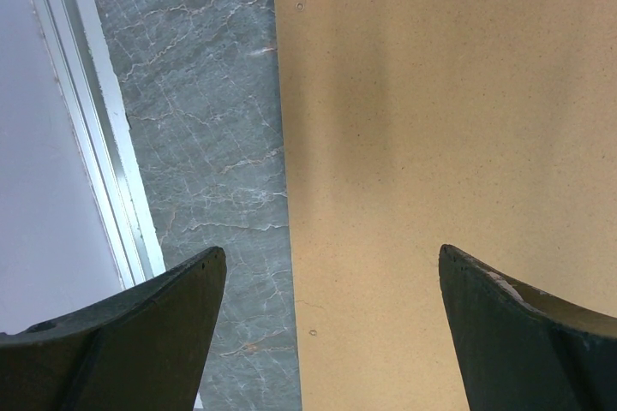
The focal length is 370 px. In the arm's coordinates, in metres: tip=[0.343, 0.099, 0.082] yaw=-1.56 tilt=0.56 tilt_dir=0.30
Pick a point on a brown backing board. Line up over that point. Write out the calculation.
Brown backing board: at (480, 128)
Going straight down, the gripper lands at: (353, 197)
Offset right in the image ≈ 0.065 m
Offset up in the image ≈ 0.040 m
Image right, in the arm's axes = (cos(yaw), sin(yaw)) = (cos(-1.56), sin(-1.56)) = (0.011, -1.000)
Image up, in the arm's axes = (-sin(yaw), cos(yaw)) = (1.000, 0.011)
Move = offset right * image right + offset up * image up = 0.065 * (0.011, -1.000) + 0.040 * (1.000, 0.011) = (0.041, -0.065) m
Target = tip + move = (0.343, 0.099) + (0.041, -0.065) = (0.384, 0.034) m
Distance to move = sqrt(0.041^2 + (-0.065)^2) = 0.077 m
Lined up already (within 0.02 m)? 0.077 >= 0.02, so no
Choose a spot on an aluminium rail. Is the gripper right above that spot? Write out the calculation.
Aluminium rail: at (111, 155)
Going straight down, the gripper lands at: (353, 197)
Offset right in the image ≈ -0.164 m
Offset up in the image ≈ 0.018 m
Image right, in the arm's axes = (cos(yaw), sin(yaw)) = (cos(-1.56), sin(-1.56)) = (0.011, -1.000)
Image up, in the arm's axes = (-sin(yaw), cos(yaw)) = (1.000, 0.011)
Move = offset right * image right + offset up * image up = -0.164 * (0.011, -1.000) + 0.018 * (1.000, 0.011) = (0.016, 0.164) m
Target = tip + move = (0.343, 0.099) + (0.016, 0.164) = (0.359, 0.263) m
Distance to move = sqrt(0.016^2 + 0.164^2) = 0.165 m
Lined up (within 0.02 m)? 0.165 >= 0.02, so no
